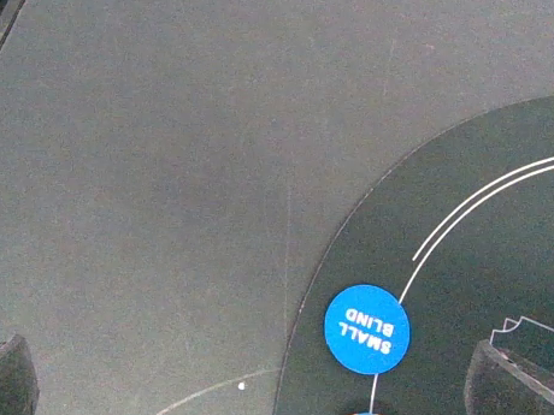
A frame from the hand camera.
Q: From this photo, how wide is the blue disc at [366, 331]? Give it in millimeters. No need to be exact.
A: 48
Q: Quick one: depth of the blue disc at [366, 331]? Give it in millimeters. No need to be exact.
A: 259
